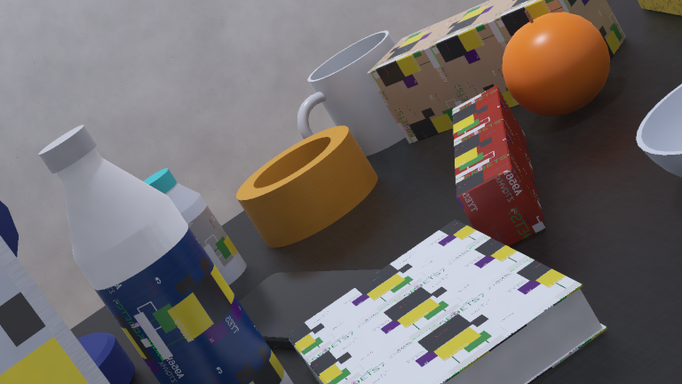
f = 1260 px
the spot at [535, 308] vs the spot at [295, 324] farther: the spot at [295, 324]
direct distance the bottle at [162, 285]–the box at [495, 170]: 8.4 in
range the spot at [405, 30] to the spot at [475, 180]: 26.3 in
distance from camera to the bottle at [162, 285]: 27.6 in
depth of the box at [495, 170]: 30.1 in
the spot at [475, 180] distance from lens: 30.3 in
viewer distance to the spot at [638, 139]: 27.1 in
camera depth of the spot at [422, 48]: 40.9 in
